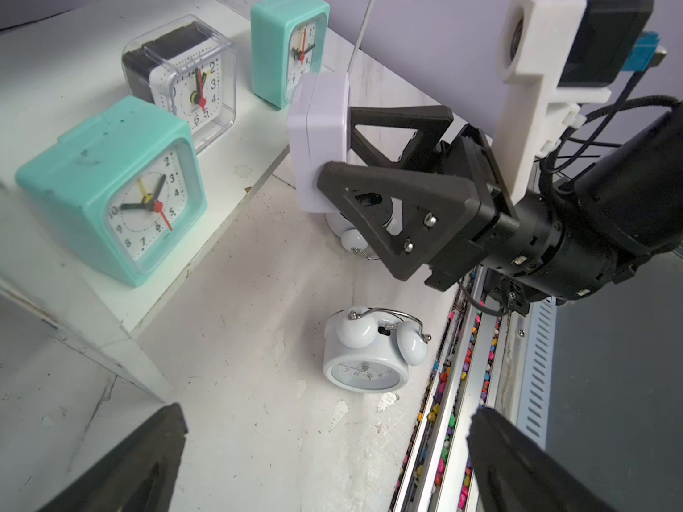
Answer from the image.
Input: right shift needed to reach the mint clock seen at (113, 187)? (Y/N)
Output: N
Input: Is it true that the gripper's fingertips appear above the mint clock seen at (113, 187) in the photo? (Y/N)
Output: N
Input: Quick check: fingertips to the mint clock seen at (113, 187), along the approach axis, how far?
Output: around 1.9in
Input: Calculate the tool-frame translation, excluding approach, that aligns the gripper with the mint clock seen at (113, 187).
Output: 3.2in to the left and 2.3in up
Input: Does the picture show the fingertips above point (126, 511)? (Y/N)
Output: Y
